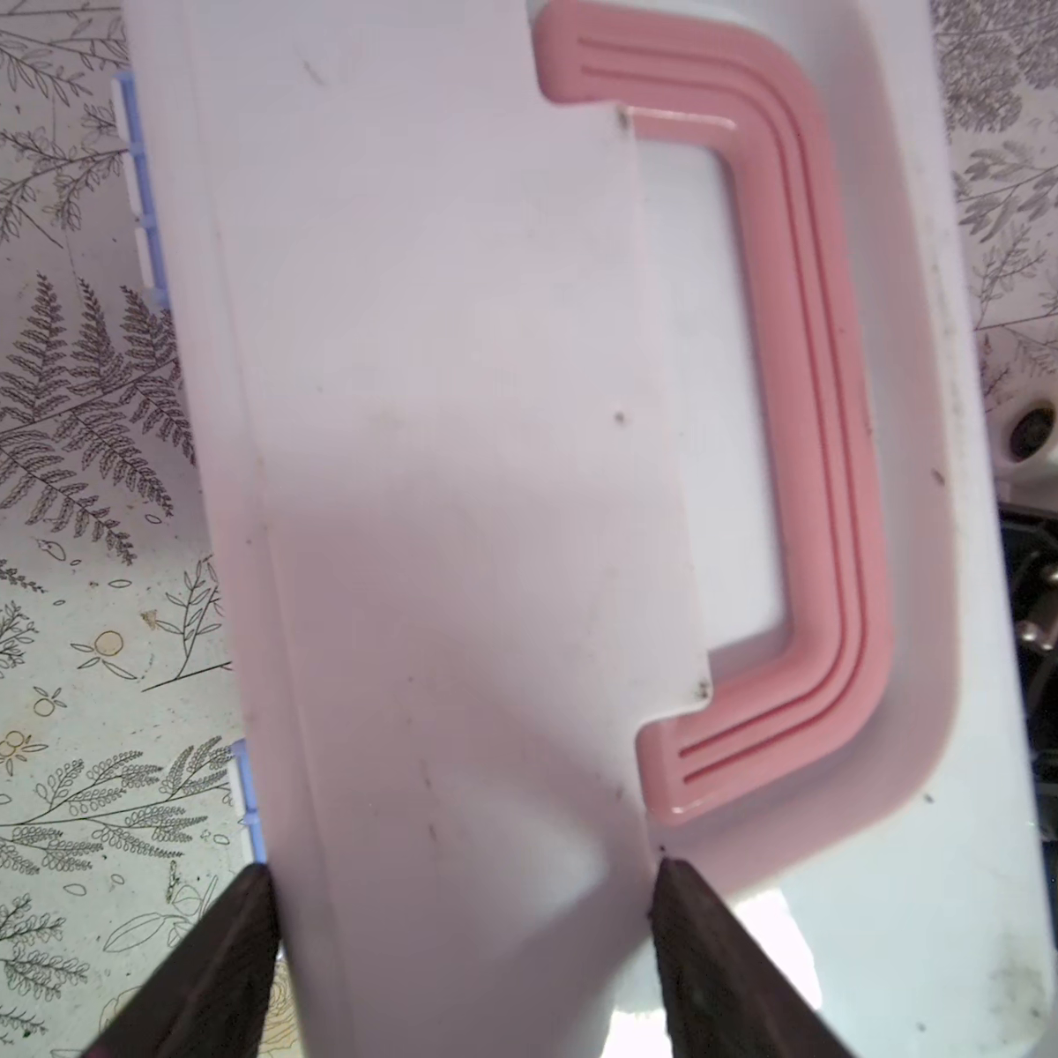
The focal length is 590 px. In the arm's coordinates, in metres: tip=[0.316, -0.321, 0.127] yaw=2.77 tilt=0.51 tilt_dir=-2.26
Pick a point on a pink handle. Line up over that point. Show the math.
Pink handle: at (707, 85)
Spot straight below the gripper: (462, 897)
Gap right in the picture ≈ 0.041 m
Gap up in the picture ≈ 0.124 m
Picture right, in the arm's axes = (cos(yaw), sin(yaw)) = (cos(2.77), sin(2.77)) = (-0.932, 0.363)
Picture up, in the arm's axes = (-sin(yaw), cos(yaw)) = (-0.363, -0.932)
Move = gap right × picture right + gap up × picture up = 0.041 × (-0.932, 0.363) + 0.124 × (-0.363, -0.932) = (-0.083, -0.101) m
Target = tip + move = (0.316, -0.321) + (-0.083, -0.101) = (0.233, -0.422) m
Distance to move = √((-0.083)² + (-0.101)²) = 0.131 m
Already lined up (within 0.02 m)? 0.131 ≥ 0.02, so no
